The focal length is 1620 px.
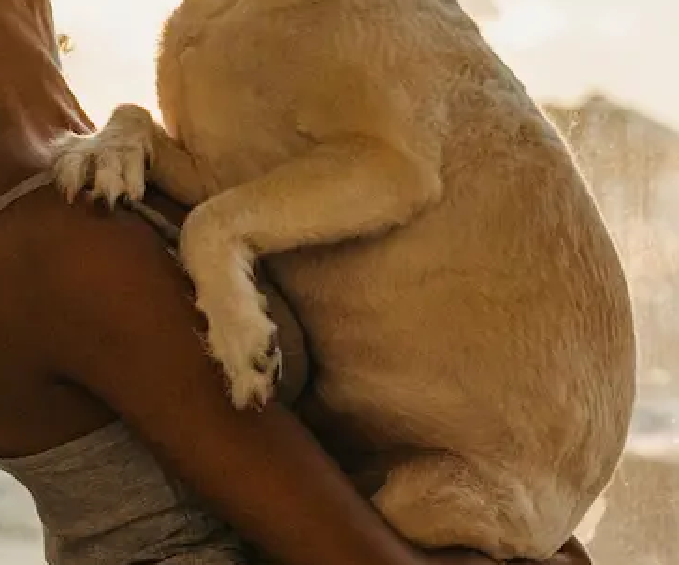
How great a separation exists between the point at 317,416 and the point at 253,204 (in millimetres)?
203

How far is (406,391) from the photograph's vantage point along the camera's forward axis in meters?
1.21

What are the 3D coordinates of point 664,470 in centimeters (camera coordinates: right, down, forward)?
(38, 22, 193)

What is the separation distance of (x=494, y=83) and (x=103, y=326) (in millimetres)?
355

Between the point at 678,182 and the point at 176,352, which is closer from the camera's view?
the point at 176,352

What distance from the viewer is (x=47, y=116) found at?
1316 millimetres

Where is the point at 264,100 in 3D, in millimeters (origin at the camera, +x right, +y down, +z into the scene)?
(-56, -136, 1209)

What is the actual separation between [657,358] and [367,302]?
80cm

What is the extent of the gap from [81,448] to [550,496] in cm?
35

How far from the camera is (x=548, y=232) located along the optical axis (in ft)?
3.99

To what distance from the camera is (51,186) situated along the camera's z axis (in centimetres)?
117

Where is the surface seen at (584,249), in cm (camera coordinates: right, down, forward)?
(18, -3, 123)

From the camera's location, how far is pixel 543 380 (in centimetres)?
120

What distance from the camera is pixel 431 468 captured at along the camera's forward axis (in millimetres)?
1210

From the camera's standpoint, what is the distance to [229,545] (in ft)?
4.02

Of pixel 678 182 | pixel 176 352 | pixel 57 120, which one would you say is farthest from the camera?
pixel 678 182

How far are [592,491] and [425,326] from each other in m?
0.20

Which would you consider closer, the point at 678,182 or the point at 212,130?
the point at 212,130

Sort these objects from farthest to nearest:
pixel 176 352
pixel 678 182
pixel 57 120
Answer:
pixel 678 182, pixel 57 120, pixel 176 352

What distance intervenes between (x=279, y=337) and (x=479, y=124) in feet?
0.71

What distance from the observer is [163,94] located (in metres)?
1.29

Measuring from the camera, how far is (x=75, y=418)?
1196mm
